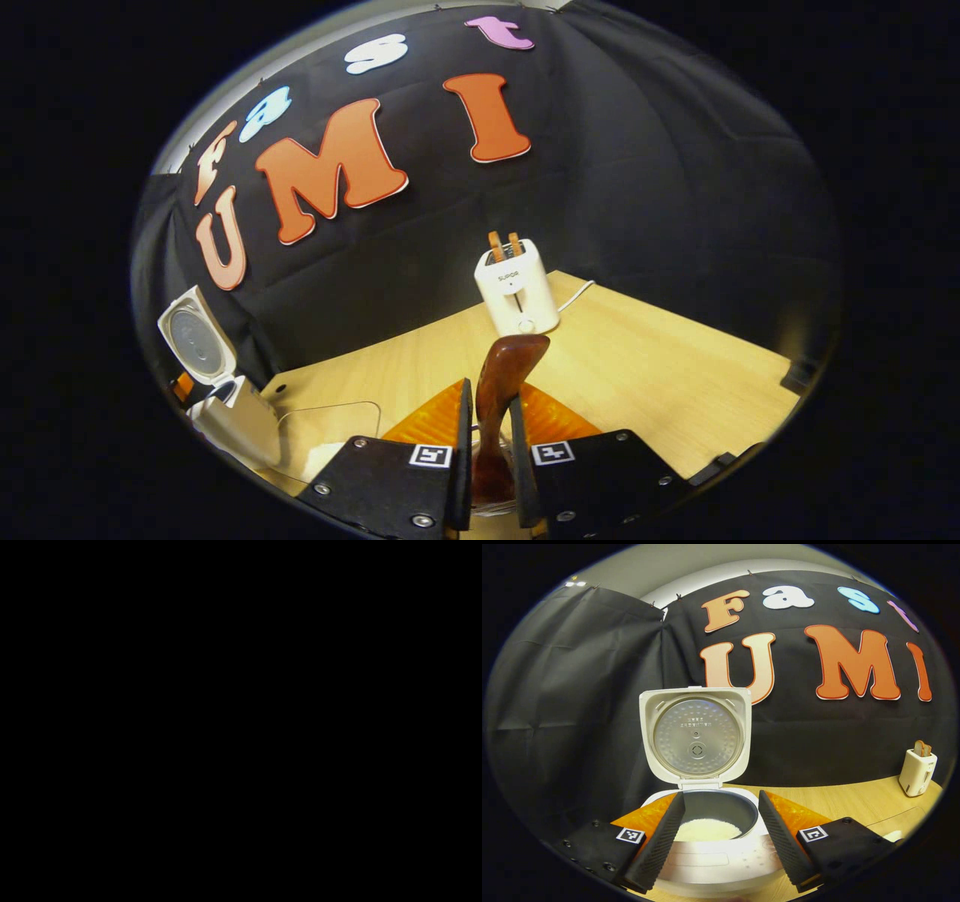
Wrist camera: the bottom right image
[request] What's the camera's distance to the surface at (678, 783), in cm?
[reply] 35.7 cm.
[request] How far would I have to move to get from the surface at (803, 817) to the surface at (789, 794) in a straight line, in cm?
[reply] Estimated: 55.2 cm.
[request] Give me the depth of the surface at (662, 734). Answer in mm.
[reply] I'd estimate 340 mm.
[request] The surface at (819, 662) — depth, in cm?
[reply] Depth: 41.8 cm.
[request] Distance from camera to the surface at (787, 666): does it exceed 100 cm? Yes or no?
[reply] no
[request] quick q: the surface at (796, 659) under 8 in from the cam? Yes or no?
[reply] no
